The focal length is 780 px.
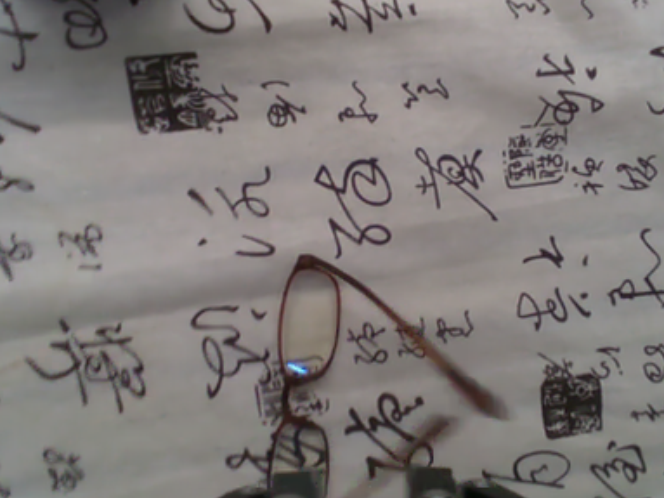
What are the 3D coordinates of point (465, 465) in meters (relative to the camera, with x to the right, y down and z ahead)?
(0.062, 0.100, 0.358)

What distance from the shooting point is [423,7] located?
1.103 feet

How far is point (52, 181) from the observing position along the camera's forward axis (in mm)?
318

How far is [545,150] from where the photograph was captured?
354 millimetres

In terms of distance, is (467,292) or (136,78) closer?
(136,78)

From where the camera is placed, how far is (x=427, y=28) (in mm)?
337

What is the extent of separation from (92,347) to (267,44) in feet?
0.470

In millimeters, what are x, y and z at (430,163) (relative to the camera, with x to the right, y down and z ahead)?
(44, -37, 344)

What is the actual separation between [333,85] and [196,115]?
5.8 centimetres

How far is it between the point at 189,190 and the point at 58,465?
12.5 cm

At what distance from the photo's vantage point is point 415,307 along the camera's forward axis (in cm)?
34.8

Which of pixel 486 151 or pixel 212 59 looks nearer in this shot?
pixel 212 59

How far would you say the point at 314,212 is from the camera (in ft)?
1.106

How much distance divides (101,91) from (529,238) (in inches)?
7.63

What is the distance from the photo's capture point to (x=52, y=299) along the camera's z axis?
1.053 ft

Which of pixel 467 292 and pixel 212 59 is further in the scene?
pixel 467 292

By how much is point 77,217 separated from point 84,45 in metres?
0.067

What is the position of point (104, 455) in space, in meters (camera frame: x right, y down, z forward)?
(-0.094, 0.086, 0.330)

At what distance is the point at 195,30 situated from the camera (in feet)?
1.054

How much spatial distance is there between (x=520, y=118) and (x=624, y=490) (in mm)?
187

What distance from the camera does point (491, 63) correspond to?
0.342 meters
